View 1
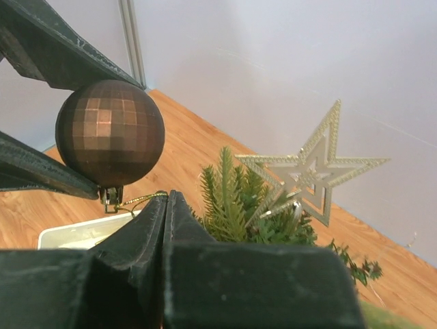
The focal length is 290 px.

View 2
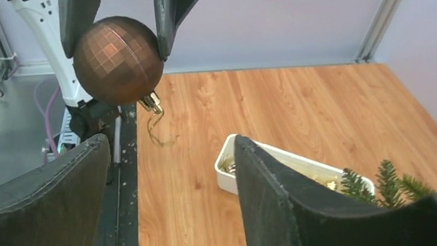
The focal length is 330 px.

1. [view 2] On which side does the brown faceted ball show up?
left
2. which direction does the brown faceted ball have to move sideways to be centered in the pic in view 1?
right
